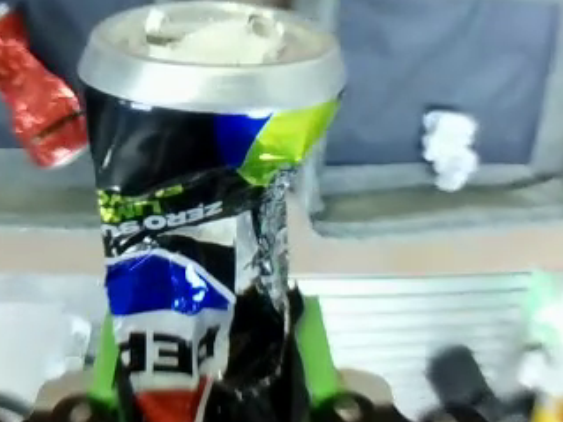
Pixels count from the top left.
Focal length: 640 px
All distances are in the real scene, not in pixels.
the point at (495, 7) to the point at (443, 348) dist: 569 mm
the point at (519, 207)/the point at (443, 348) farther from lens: the point at (443, 348)
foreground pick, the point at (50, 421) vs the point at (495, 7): the point at (50, 421)
